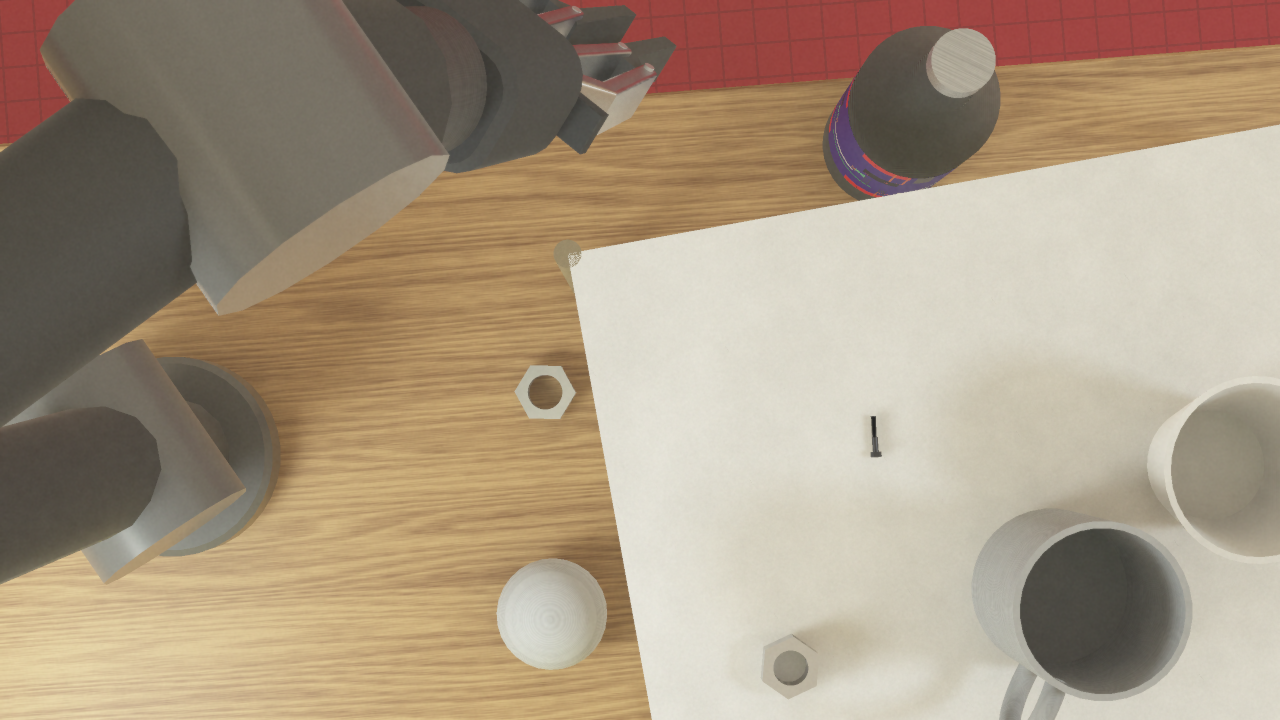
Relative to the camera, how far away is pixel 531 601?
1.17m

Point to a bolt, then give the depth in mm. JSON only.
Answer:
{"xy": [874, 439], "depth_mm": 962}

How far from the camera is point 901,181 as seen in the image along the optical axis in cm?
110.7

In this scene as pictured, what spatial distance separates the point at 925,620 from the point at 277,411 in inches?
18.05

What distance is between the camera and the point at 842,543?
96.5cm

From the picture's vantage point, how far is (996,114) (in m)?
1.05

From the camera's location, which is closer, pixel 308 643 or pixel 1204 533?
pixel 1204 533

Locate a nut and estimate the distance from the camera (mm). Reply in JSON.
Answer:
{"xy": [799, 683], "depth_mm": 949}

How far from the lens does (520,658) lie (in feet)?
3.90

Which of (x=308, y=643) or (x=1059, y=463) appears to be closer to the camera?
(x=1059, y=463)

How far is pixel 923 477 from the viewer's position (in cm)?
96.5

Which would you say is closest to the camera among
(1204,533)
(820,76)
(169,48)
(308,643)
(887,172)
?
(169,48)

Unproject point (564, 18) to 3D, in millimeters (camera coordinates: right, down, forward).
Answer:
(-32, -143, 845)

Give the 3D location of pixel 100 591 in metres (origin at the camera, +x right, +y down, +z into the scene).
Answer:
(-0.329, 0.141, 1.232)

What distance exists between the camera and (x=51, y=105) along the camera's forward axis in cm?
200.7

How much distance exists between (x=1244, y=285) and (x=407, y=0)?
1.466 feet

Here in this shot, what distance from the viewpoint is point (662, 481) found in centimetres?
96.5

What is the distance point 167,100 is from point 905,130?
498 mm

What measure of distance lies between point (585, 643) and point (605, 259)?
300mm
